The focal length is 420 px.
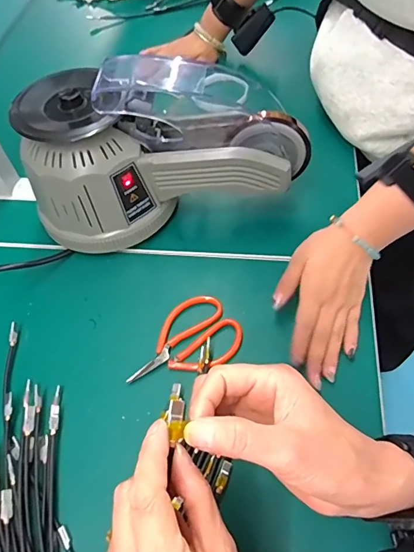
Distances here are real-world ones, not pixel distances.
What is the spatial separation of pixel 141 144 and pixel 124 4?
602 millimetres

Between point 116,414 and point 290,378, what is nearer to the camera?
point 290,378

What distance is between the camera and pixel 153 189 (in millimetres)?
453

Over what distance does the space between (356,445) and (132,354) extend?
0.793ft

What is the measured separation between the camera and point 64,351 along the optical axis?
420 mm

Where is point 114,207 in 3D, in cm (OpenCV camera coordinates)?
(-9.6, -7.1, 43.9)

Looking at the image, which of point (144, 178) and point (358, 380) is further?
point (144, 178)

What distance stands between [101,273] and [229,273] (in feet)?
0.47

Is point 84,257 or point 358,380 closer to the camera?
point 358,380

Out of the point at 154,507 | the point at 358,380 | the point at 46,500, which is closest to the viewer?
the point at 154,507

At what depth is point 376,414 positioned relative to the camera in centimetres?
37.1

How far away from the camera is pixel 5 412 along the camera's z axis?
0.38 m

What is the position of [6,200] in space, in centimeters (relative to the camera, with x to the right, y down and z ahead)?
(-26.1, -9.9, 55.3)

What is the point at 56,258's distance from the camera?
48.2 cm

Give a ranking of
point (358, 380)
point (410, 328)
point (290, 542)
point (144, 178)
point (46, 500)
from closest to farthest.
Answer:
point (290, 542) < point (46, 500) < point (358, 380) < point (144, 178) < point (410, 328)

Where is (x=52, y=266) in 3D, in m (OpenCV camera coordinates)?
(-0.174, -0.011, 0.477)

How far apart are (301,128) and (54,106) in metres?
0.24

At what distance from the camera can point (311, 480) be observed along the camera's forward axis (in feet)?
0.71

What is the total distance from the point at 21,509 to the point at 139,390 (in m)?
0.13

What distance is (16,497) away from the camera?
344mm

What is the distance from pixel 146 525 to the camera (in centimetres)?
18.1

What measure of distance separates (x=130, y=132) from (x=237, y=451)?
1.036 ft

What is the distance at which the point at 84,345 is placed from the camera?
42.4 cm
